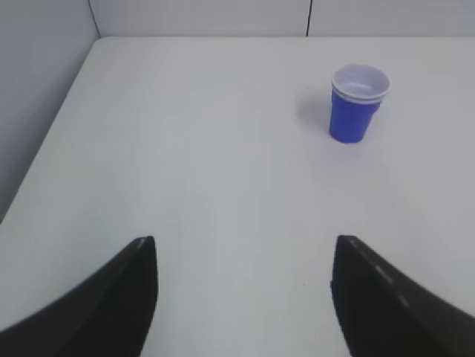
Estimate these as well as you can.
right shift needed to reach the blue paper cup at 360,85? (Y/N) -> Y
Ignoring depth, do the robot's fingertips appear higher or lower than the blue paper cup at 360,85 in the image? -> lower
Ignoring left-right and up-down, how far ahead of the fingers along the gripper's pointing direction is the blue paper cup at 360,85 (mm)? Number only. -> 409
